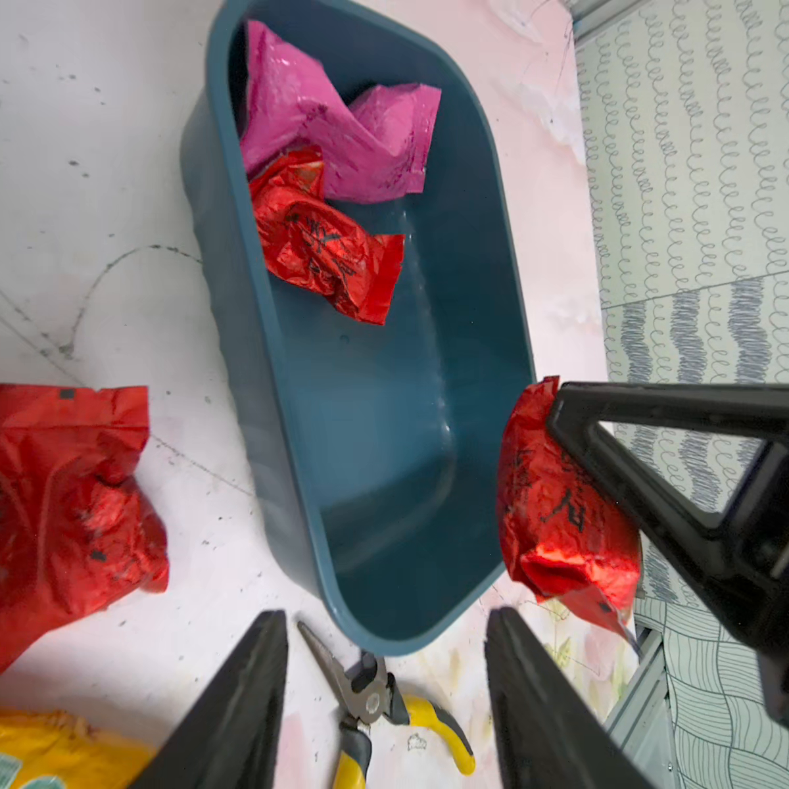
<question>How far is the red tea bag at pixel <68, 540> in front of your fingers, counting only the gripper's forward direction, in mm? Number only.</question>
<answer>34</answer>
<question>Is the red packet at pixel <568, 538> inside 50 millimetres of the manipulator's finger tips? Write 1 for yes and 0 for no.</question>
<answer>0</answer>
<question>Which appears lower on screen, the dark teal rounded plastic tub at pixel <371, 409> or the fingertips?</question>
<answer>the fingertips</answer>
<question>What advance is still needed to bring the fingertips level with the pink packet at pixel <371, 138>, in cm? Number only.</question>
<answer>14.9</answer>
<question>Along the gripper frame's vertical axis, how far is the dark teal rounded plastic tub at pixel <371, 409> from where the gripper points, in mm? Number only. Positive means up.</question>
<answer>-38</answer>
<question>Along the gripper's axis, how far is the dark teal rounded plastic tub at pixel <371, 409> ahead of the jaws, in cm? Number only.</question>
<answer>15.8</answer>
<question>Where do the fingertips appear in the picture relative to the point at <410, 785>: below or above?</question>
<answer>above</answer>
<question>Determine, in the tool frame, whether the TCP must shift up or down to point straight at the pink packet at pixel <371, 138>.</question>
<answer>up</answer>
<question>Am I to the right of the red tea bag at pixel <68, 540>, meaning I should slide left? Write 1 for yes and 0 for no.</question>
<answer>1</answer>
